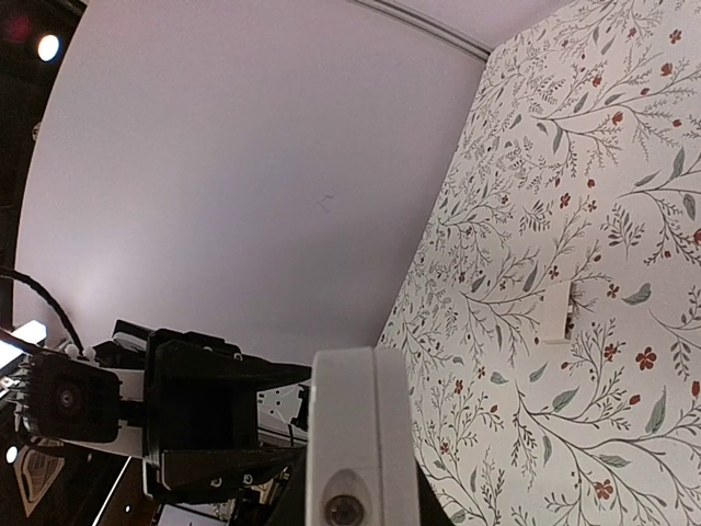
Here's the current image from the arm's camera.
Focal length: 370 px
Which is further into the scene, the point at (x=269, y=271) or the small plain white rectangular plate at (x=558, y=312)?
point at (x=269, y=271)

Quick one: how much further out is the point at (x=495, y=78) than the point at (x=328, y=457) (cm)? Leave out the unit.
55.6

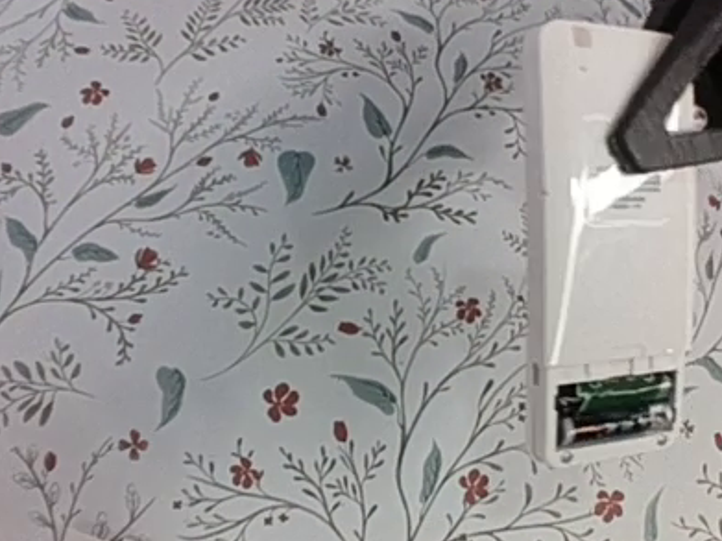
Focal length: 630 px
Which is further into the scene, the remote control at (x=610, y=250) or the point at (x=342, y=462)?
point at (x=342, y=462)

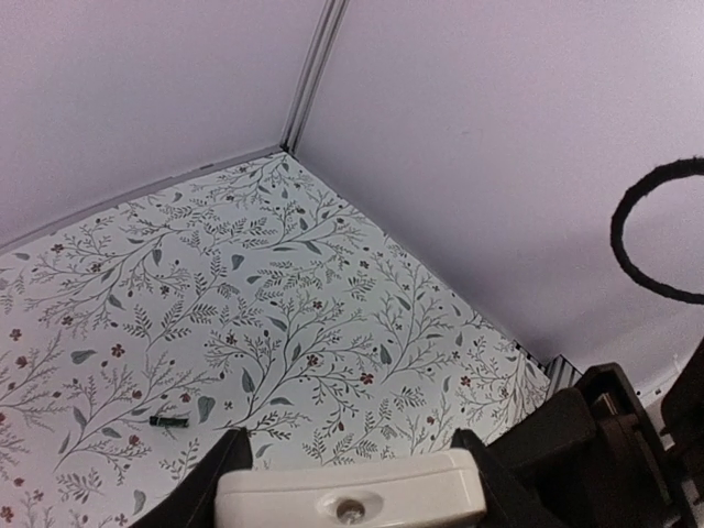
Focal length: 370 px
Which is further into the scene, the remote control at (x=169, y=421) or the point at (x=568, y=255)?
point at (x=568, y=255)

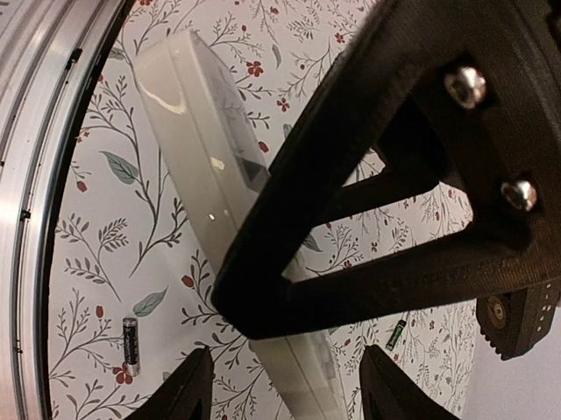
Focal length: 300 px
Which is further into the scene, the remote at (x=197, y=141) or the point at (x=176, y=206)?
point at (x=176, y=206)

